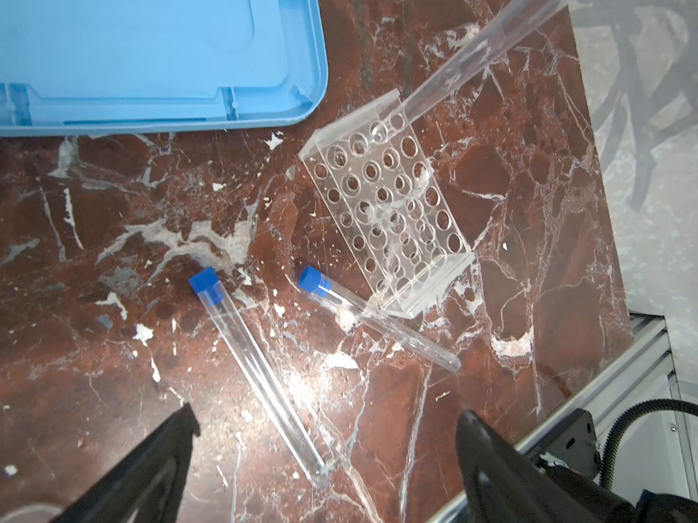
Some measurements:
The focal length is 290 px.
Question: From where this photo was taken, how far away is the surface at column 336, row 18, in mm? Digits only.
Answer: 229

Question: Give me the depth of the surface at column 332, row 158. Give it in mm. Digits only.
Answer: 220

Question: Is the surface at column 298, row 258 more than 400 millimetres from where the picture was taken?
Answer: No

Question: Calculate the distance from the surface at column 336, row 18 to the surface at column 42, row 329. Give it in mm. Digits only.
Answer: 275

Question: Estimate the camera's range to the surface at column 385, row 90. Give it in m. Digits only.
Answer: 0.249

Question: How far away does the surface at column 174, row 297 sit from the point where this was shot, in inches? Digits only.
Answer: 6.7

